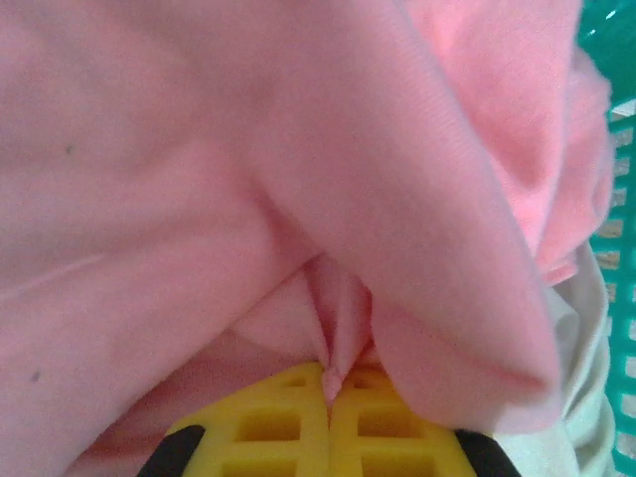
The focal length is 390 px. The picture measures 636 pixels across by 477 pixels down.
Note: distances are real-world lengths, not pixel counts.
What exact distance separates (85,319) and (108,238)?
1.7 cm

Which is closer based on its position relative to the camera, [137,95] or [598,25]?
[137,95]

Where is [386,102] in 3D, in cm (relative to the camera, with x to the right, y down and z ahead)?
(1.1, -2.3, 6.5)

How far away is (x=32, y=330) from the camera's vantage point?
79 mm

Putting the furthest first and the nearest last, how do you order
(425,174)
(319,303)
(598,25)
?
(598,25), (319,303), (425,174)

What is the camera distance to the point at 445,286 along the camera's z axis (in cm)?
6.6

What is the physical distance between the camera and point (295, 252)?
86mm

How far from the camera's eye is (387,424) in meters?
0.07

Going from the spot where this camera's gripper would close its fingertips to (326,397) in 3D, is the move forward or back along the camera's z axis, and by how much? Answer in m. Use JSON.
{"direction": "back", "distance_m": 0.021}

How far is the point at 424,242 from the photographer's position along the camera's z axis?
0.07 meters

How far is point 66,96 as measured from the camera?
0.09 m

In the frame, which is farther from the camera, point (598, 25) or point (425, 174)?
point (598, 25)

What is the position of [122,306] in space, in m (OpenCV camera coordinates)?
(-0.042, 0.014, 0.082)

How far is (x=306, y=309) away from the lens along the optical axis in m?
0.08

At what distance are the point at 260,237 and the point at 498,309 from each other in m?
0.05

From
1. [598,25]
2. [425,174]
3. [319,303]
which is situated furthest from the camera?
[598,25]

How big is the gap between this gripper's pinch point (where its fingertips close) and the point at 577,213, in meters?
0.07

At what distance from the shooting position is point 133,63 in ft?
0.28

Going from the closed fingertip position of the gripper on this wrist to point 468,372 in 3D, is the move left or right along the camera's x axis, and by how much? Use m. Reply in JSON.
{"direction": "right", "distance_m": 0.024}

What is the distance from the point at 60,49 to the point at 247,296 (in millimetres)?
68

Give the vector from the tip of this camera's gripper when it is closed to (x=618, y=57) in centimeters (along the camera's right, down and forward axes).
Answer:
(8.9, -9.1, 2.5)

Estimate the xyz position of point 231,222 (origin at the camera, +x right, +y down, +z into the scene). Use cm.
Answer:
(-2.0, -0.4, 8.6)

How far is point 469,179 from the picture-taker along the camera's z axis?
0.06 m

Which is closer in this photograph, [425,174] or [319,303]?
[425,174]

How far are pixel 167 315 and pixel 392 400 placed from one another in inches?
1.93

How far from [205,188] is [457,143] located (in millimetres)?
53

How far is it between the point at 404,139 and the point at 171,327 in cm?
6.0
